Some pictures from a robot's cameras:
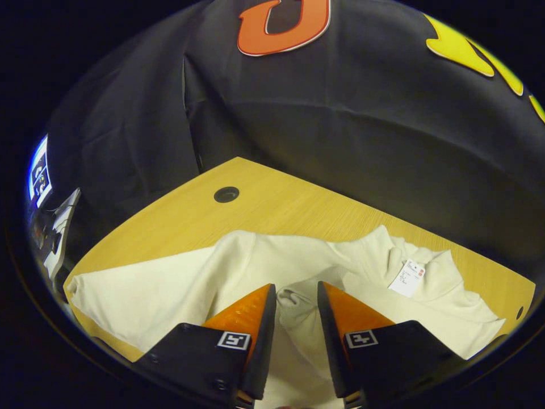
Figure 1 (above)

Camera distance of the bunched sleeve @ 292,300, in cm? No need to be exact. Roughly 18 centimetres.
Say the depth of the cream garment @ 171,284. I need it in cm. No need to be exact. Roughly 21 centimetres.
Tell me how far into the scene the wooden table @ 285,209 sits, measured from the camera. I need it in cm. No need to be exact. Looks like 32 centimetres.
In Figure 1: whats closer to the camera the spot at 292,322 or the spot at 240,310 the spot at 240,310
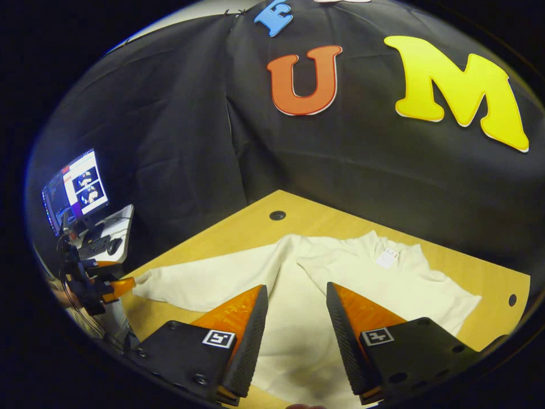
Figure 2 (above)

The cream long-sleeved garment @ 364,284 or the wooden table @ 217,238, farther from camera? the wooden table
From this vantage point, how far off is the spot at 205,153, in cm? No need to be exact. About 79 centimetres.
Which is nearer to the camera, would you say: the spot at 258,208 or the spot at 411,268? The spot at 411,268 is closer to the camera.
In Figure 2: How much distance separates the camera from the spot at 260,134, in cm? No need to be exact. It's 70 centimetres away.
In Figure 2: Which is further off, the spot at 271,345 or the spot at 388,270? The spot at 388,270, it's more distant.
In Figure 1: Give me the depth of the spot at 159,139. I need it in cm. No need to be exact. It's about 54 centimetres away.
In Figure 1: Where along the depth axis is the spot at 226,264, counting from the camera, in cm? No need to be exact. The spot at 226,264 sits about 22 centimetres away.
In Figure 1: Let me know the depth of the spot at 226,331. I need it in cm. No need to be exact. Estimated at 7 centimetres.
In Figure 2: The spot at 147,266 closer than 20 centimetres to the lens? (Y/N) N
